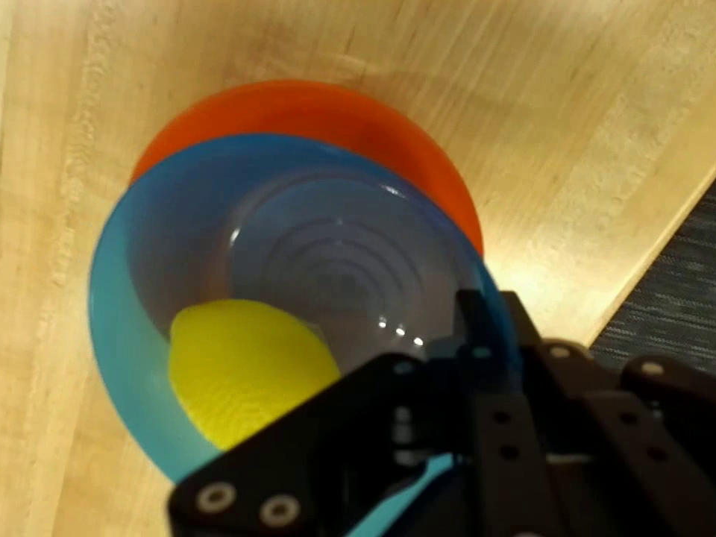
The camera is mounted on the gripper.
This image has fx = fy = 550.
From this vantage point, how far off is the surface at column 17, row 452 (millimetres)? 311 millimetres, roughly.
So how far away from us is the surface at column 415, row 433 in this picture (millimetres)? About 120 millimetres from the camera.
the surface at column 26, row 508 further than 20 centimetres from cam Yep.
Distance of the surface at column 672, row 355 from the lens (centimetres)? 138.9 centimetres from the camera.
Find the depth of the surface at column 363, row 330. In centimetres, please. The camera is 19.5 centimetres from the surface at column 363, row 330.
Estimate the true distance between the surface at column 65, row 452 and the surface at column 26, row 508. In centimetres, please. Best guess: 5.8 centimetres.
